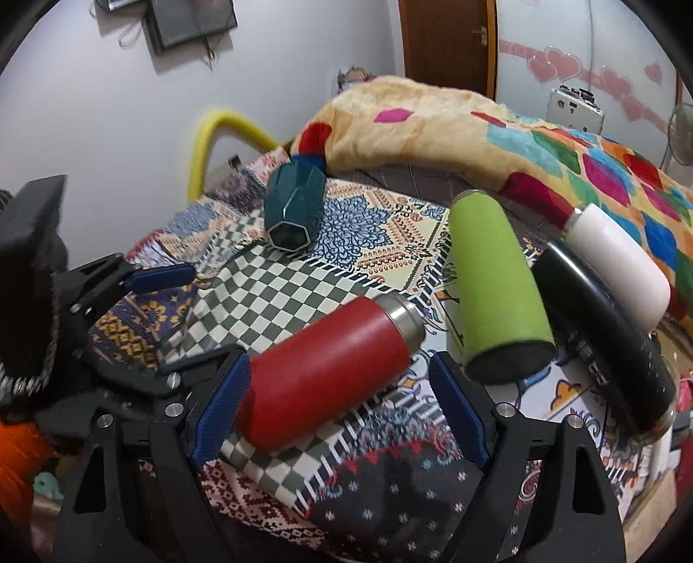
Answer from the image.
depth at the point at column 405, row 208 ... 310 mm
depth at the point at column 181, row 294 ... 252 mm
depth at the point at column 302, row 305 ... 235 mm
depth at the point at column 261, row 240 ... 305 mm
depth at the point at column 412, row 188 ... 558 mm
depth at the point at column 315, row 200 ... 268 mm
